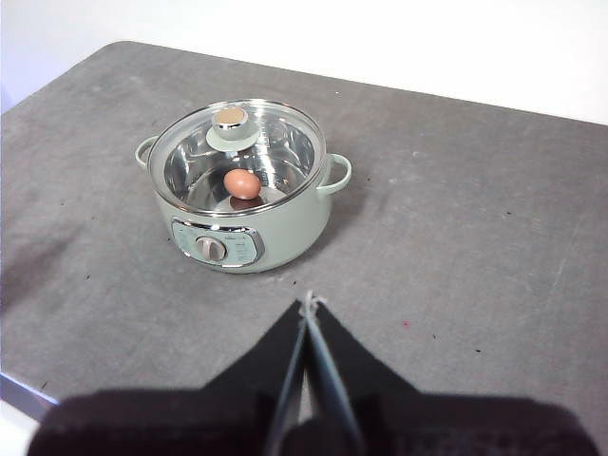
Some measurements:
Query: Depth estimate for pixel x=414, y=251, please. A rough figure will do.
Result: 62 cm
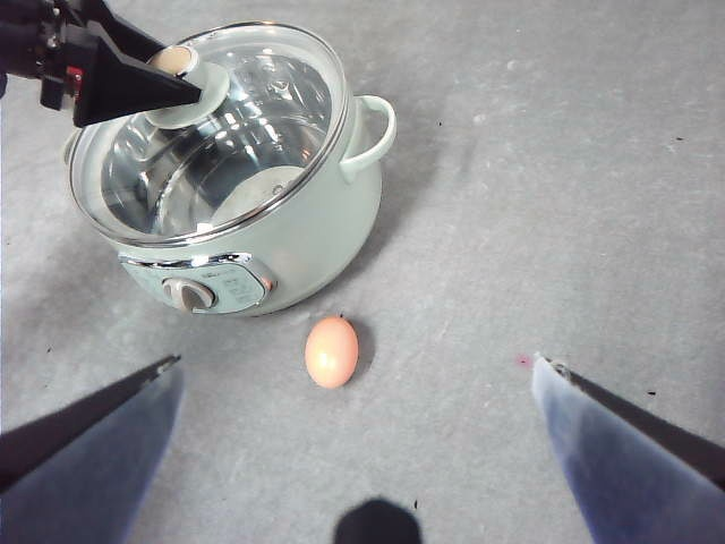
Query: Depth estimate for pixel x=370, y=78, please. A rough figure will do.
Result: 60 cm
